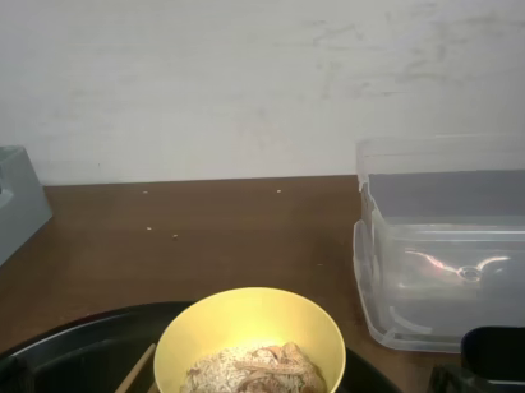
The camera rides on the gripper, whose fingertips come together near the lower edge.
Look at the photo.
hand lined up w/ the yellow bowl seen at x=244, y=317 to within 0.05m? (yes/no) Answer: no
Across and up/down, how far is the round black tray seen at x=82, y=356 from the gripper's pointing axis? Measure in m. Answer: 0.121m to the left, 0.166m down
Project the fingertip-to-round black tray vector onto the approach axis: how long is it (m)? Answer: 0.194m
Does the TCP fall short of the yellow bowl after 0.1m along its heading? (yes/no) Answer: yes
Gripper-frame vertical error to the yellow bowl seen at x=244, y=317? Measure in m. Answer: 0.110m down
